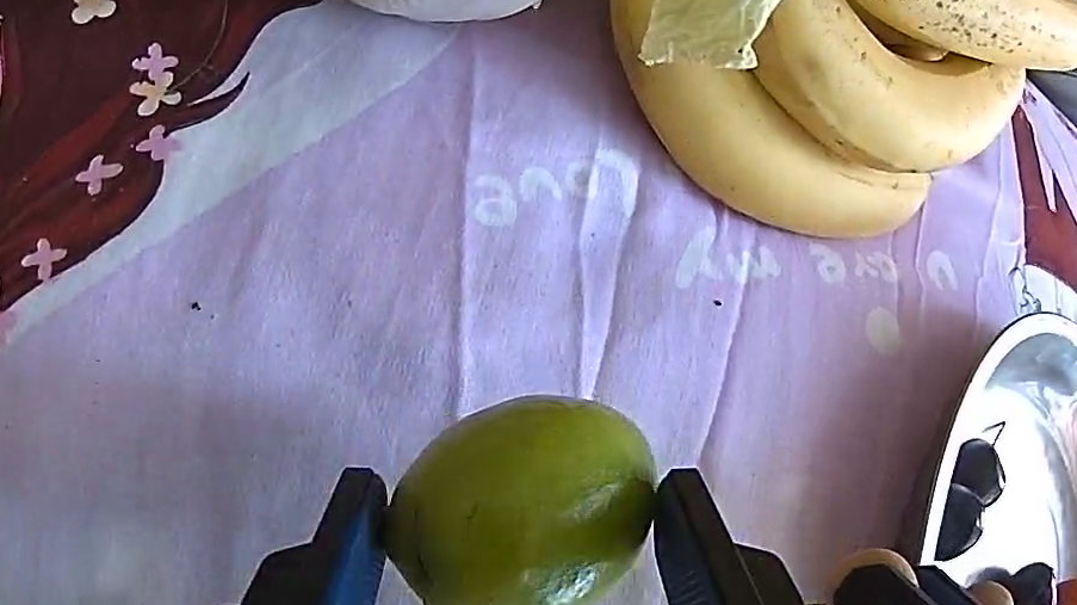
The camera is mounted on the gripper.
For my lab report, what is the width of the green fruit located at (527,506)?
around 1.8 inches

